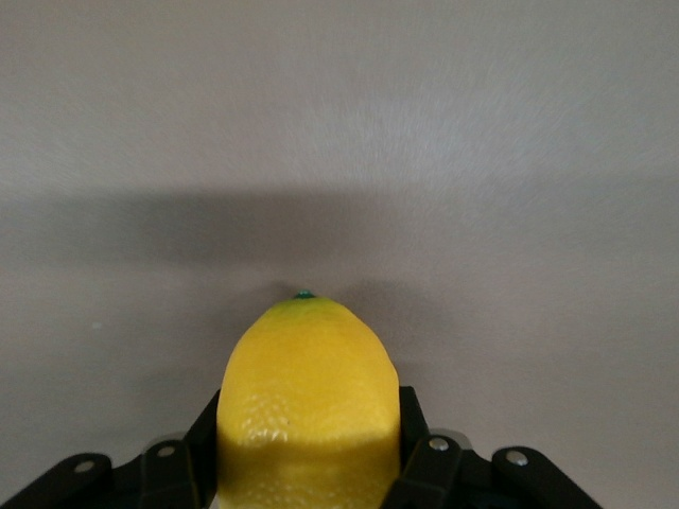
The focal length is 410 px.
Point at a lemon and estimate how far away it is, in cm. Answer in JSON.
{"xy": [308, 410], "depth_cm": 11.1}
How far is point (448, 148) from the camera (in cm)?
16.6
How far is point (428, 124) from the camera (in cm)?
16.5
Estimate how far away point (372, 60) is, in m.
0.16
